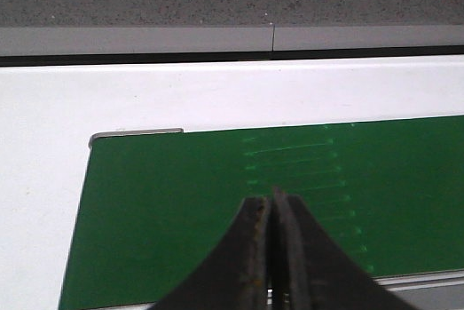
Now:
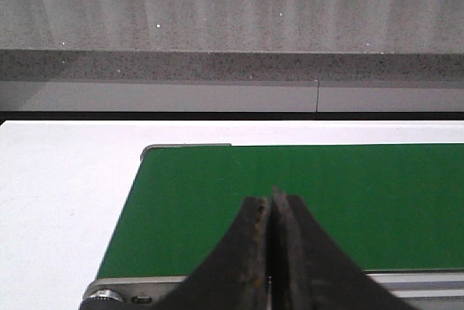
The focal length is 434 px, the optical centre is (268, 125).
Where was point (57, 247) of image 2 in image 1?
[18, 234]
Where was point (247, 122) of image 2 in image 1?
[200, 65]
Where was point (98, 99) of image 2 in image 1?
[34, 45]
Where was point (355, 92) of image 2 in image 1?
[312, 32]
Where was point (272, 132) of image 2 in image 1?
[227, 79]
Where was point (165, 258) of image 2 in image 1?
[124, 282]
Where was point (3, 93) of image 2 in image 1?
out of view
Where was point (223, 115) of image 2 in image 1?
[174, 57]
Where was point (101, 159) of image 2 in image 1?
[49, 121]
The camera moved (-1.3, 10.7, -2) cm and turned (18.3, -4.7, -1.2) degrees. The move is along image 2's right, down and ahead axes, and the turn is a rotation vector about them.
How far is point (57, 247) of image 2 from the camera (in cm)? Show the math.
Same point in image 1: (18, 234)
Lens distortion: small
Without the rotation = (18, 234) rotated by (-18.3, 4.7, 1.2) degrees = (29, 385)
Parallax in y = 385 - 247 = 138 px
Pixels from centre = 385 - 125 = 260 px
Depth = (focal length * move down - pixels from centre * move ahead) / parallax = (434 * 10.7 - 260 * (-2)) / 138 = (4643.8 - (-520)) / 138 = 5163.8 / 138 = 37.4 cm
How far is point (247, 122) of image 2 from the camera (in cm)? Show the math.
Same point in image 1: (200, 65)
Lens distortion: small
Without the rotation = (200, 65) rotated by (-18.3, 4.7, 1.2) degrees = (236, 204)
Parallax in y = 204 - 122 = 82 px
Pixels from centre = 204 - 125 = 79 px
Depth = (focal length * move down - pixels from centre * move ahead) / parallax = (434 * 10.7 - 79 * (-2)) / 82 = (4643.8 - (-158)) / 82 = 4801.8 / 82 = 58.6 cm
